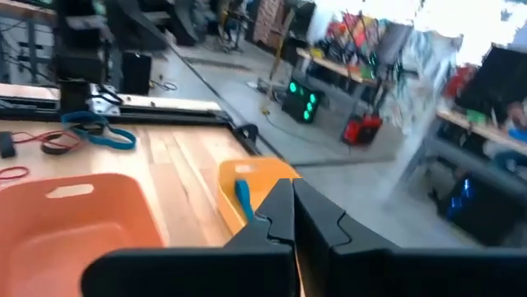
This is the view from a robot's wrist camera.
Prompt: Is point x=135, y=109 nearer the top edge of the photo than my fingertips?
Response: Yes.

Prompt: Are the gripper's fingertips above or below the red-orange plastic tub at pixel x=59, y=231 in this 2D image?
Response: The gripper's fingertips appear above the red-orange plastic tub at pixel x=59, y=231 in the 2D image.

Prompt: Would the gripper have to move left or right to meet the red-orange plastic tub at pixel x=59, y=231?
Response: Compared with the jaws, the red-orange plastic tub at pixel x=59, y=231 is off to the left.

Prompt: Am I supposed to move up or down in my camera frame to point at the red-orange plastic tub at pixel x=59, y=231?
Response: Per the wrist feed, pointing the jaws at the red-orange plastic tub at pixel x=59, y=231 needs a move down.

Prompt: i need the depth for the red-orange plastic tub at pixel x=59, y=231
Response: From the viewpoint of this photo, the red-orange plastic tub at pixel x=59, y=231 is 333 mm away.

